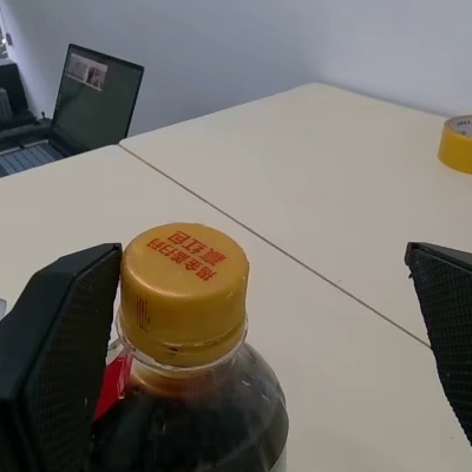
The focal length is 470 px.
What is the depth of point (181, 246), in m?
0.105
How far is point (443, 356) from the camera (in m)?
0.088
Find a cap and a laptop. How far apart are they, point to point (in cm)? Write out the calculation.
Cap: pixel (184, 276), depth ≈ 9.6 cm
Laptop: pixel (87, 94), depth ≈ 91.4 cm
Gap across the image ≈ 35.3 cm
Depth gap = 91.4 - 9.6 = 81.8 cm
Distance = sqrt(gap across the image^2 + depth gap^2) = sqrt(35.3^2 + 81.8^2) = 89.1 cm
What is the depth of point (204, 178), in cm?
52.9
